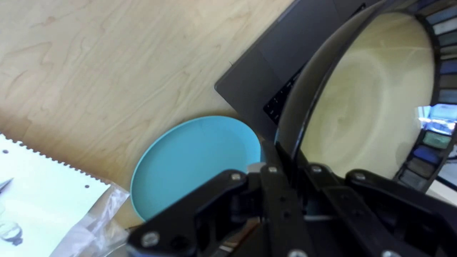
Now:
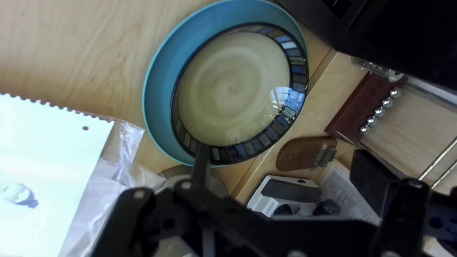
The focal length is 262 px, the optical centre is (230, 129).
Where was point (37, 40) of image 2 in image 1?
[76, 121]
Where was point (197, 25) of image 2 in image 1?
[188, 127]
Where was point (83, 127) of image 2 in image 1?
[85, 186]
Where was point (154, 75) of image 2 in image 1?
[148, 154]
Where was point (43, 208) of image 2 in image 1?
[24, 247]
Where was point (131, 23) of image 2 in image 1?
[144, 119]
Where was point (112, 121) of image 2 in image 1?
[108, 184]
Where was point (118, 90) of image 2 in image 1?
[118, 160]
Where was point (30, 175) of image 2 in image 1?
[28, 216]
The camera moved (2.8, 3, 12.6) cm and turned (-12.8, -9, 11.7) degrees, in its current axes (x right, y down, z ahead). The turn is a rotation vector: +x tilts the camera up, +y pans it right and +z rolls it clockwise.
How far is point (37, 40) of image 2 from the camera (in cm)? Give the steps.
In image 1: (76, 121)
Lens distortion: small
With the camera's turn undone = (76, 121) rotated by (12.8, 9, -11.7) degrees = (120, 90)
Disparity in x = 120 − 37 = 83 px
Pixels from centre = 120 − 230 = -110 px
Depth = (focal length × move right − pixels from centre × move ahead) ÷ disparity = (262 × 2.8 − (-110) × 12.6) ÷ 83 = (733.6 − (-1386)) ÷ 83 = 2119.6 ÷ 83 = 25.5 cm
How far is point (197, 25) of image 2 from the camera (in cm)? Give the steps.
In image 1: (188, 127)
Lens distortion: small
With the camera's turn undone = (188, 127) rotated by (12.8, 9, -11.7) degrees = (223, 73)
Disparity in y = 73 − 25 = 48 px
Pixels from centre = 73 − 129 = -56 px
Depth = (focal length × move down − pixels from centre × move ahead) ÷ disparity = (262 × 3 − (-56) × 12.6) ÷ 48 = (786 − (-705.6)) ÷ 48 = 1491.6 ÷ 48 = 31.1 cm
